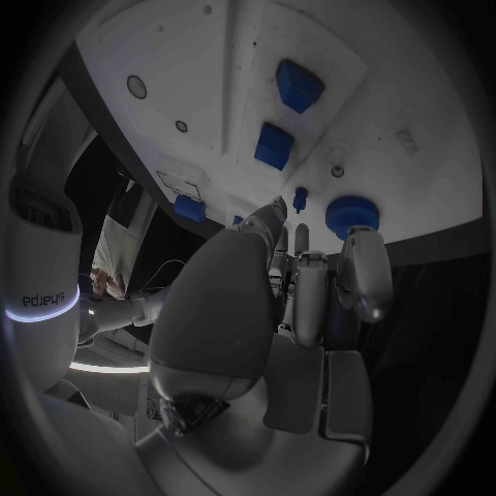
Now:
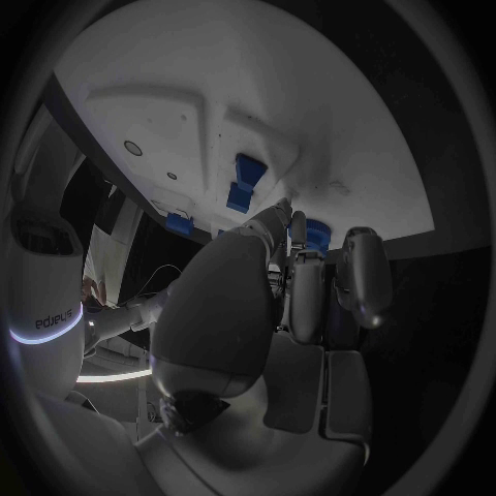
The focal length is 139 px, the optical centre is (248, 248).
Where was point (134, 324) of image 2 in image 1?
[137, 319]
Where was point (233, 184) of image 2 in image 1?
[265, 126]
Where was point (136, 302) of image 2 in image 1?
[140, 296]
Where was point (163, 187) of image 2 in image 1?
[172, 156]
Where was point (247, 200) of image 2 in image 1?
[286, 148]
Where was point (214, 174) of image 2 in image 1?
[238, 119]
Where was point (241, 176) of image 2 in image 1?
[289, 82]
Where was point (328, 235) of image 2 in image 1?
[377, 219]
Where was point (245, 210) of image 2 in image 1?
[282, 162]
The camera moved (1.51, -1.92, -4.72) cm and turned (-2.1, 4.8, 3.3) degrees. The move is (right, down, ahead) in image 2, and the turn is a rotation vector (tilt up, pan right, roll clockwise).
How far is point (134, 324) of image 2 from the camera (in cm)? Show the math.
Match in image 1: (137, 319)
Lens distortion: too large to triangulate
Estimated depth ≈ 42.1 cm
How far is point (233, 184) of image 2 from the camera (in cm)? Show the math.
Match in image 1: (265, 126)
Lens distortion: too large to triangulate
Estimated depth ≈ 12.1 cm
